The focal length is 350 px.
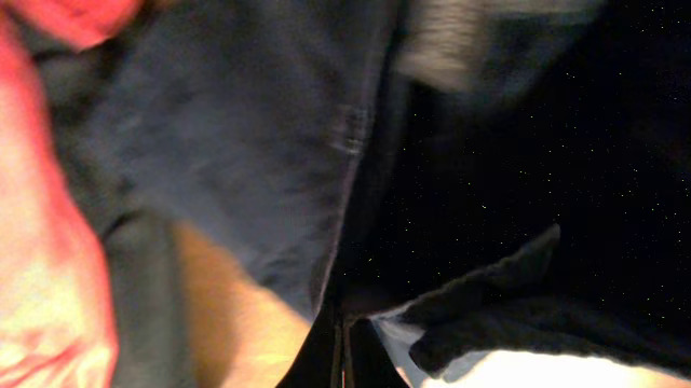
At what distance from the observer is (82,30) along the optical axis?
0.17 m

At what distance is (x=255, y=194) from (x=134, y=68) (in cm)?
9.1

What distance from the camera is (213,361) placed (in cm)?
28.6

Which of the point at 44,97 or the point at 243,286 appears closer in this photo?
the point at 44,97

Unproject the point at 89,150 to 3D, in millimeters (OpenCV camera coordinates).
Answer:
(-140, -24, 189)

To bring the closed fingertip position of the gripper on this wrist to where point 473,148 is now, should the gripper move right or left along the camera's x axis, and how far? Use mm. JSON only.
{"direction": "right", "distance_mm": 73}

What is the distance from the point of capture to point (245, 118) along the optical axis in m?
0.20

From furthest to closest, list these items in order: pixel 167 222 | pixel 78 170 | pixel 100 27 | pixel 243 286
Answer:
pixel 243 286 → pixel 167 222 → pixel 78 170 → pixel 100 27

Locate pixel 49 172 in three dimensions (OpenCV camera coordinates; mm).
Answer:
(-155, -11, 181)

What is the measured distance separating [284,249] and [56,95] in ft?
0.47

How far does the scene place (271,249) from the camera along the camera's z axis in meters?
0.22

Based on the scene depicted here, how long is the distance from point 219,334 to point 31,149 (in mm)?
176

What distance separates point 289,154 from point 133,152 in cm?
8.8

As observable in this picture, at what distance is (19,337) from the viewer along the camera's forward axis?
23.9cm

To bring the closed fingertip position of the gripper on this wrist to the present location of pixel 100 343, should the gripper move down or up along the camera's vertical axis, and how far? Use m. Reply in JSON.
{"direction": "down", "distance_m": 0.061}

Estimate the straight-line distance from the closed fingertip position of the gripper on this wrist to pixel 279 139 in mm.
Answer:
129

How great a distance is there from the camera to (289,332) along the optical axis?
273 millimetres

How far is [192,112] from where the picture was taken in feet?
0.64

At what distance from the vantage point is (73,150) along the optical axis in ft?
0.61

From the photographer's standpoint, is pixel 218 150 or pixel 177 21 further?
pixel 218 150

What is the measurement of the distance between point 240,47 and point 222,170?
0.07 m

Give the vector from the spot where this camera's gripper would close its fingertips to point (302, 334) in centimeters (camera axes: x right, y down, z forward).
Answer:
(-3.3, 7.6, 17.9)

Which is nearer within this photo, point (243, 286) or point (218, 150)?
point (218, 150)

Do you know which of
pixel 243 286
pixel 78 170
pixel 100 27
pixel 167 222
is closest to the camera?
pixel 100 27

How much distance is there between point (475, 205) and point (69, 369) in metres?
0.28

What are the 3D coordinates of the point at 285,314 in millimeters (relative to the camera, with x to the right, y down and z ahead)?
(-46, 91, 266)

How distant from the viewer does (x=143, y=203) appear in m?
0.21
